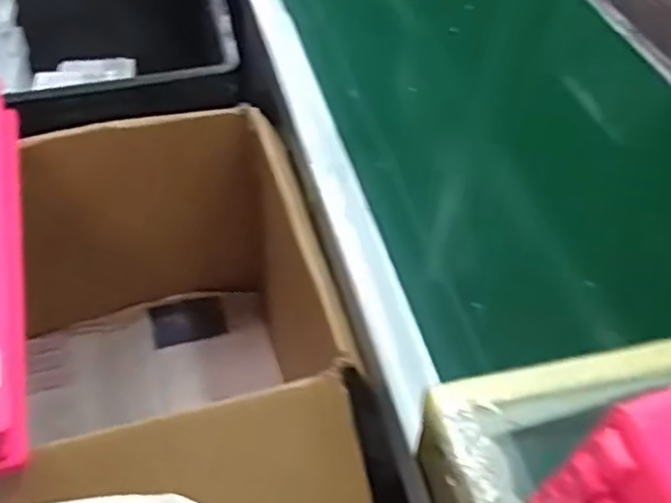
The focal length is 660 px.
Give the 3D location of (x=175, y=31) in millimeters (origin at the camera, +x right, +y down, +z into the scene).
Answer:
(-324, -446, 1293)

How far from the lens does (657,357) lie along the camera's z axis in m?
0.494

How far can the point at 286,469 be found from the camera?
540 mm

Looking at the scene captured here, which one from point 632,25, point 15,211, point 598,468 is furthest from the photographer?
point 632,25

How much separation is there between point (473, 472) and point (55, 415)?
2.207 ft

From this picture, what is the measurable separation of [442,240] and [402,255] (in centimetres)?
75.1

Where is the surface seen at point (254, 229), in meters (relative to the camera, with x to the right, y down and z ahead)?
(-0.115, -0.031, 0.922)

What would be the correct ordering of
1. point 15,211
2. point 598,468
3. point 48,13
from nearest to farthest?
point 598,468 → point 15,211 → point 48,13

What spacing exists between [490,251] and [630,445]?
1085 mm

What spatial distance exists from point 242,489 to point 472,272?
95.9 centimetres

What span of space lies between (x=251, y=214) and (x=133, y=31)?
23.58 inches

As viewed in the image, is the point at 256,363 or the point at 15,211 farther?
the point at 256,363

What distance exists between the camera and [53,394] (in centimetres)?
92.5

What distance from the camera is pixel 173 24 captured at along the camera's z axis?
1.285 meters

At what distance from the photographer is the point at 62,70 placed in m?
1.193

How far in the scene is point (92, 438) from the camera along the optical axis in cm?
50.0

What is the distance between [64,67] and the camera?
1218 mm

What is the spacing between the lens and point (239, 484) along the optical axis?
0.530m

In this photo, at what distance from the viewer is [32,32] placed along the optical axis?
1.156 meters

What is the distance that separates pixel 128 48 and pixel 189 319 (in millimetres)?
607

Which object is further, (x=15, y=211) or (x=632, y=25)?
(x=632, y=25)

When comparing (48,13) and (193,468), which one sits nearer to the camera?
(193,468)

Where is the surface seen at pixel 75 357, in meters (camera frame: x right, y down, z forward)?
(-0.408, 0.168, 1.002)
